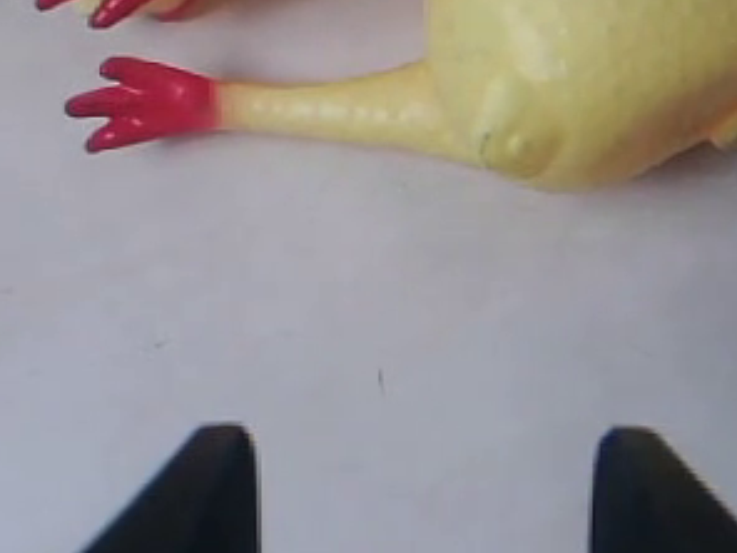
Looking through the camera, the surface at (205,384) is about 34.0 cm away.
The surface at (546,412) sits 32.3 cm from the camera.
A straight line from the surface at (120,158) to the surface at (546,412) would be 14.3 cm long.
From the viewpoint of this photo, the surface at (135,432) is 34.0 cm away.
